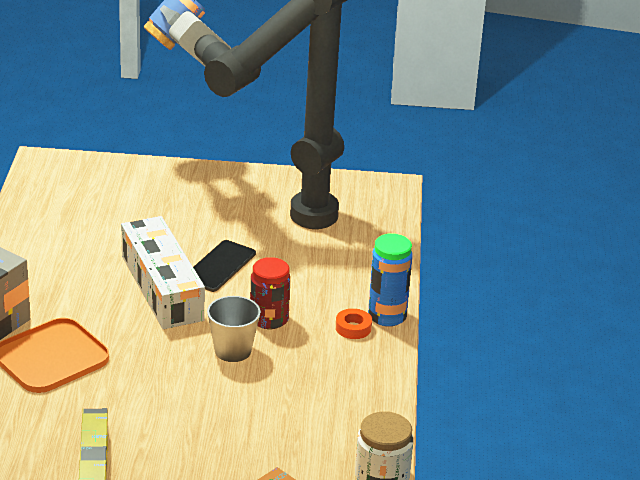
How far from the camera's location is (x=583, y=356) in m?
4.197

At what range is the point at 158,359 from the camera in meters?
2.696

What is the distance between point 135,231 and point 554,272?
6.168 feet

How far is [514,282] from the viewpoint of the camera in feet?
14.603

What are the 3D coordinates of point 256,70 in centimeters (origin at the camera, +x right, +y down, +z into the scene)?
(-10.8, -28.7, 285.8)

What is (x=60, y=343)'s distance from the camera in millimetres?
2714

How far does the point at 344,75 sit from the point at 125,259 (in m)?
2.553

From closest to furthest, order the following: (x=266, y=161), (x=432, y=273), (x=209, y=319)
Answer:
(x=209, y=319) → (x=432, y=273) → (x=266, y=161)

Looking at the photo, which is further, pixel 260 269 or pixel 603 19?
pixel 603 19

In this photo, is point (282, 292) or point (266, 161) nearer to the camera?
point (282, 292)

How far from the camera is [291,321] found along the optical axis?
2.797 meters

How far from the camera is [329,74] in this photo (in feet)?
9.430

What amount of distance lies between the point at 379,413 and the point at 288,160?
2.508m

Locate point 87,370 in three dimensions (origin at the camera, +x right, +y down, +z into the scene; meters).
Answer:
(-0.365, 0.205, 2.653)

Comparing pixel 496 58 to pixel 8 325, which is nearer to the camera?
pixel 8 325

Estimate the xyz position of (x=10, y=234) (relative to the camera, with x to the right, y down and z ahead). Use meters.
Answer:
(-0.545, -0.010, 2.973)

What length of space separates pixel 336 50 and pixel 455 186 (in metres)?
2.020

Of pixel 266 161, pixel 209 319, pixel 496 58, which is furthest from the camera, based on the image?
pixel 496 58

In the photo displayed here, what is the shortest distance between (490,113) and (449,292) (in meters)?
0.980

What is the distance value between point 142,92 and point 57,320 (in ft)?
8.301

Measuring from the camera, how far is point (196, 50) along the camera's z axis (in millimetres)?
2922

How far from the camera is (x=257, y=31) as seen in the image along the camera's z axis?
2.827 meters

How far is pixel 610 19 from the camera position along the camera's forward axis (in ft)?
18.733
